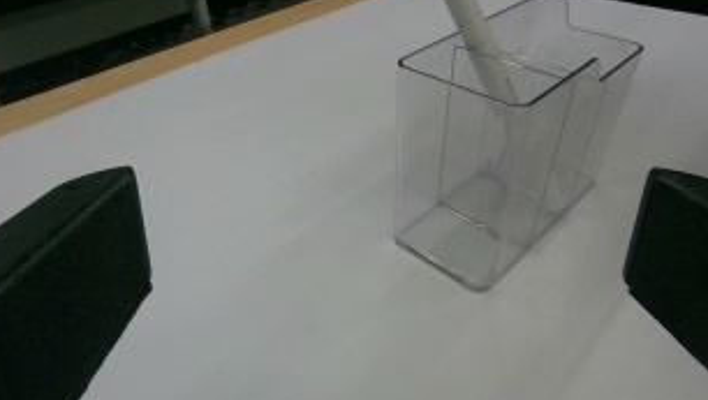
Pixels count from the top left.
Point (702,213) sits 6.9 cm from the camera.
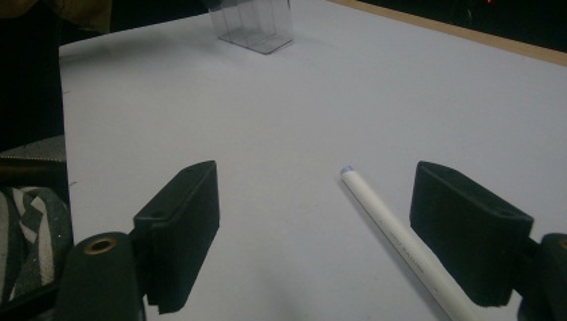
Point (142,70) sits 39.7 cm from the camera.
